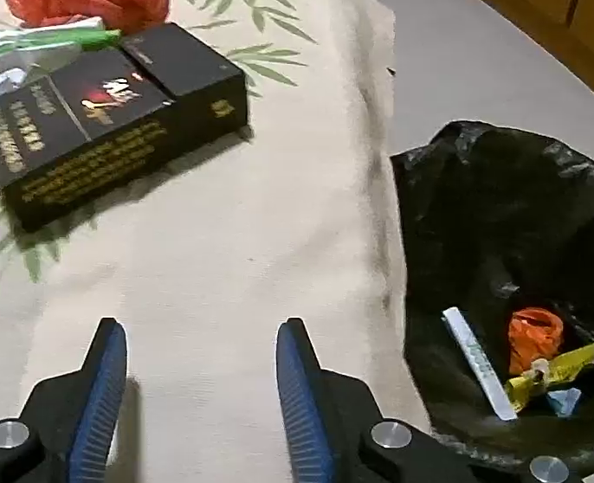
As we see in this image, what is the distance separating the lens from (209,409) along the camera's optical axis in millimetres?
121

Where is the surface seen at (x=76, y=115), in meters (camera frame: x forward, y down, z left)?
(0.158, -0.040, 0.070)

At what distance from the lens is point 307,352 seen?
0.103 metres

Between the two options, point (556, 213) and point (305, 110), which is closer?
point (305, 110)

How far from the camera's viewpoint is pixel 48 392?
0.275 ft

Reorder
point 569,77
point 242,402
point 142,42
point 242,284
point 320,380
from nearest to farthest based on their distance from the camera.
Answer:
point 320,380 → point 242,402 → point 242,284 → point 142,42 → point 569,77

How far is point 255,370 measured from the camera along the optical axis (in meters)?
0.129

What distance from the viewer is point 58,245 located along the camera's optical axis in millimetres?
151

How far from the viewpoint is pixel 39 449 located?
0.069 m

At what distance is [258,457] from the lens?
0.115m

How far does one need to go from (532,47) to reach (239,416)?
1.576 m

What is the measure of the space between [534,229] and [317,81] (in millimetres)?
237

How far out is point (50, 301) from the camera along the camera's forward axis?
0.138 meters

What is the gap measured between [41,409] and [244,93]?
0.127 metres

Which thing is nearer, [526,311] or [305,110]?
[305,110]

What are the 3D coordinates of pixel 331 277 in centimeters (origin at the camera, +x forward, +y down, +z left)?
(15.0, 1.0, -1.0)

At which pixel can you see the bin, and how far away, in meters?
(461,198), 0.368 meters

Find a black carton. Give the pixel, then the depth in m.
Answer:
[114, 121], 0.155 m

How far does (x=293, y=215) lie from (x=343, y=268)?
0.92 inches
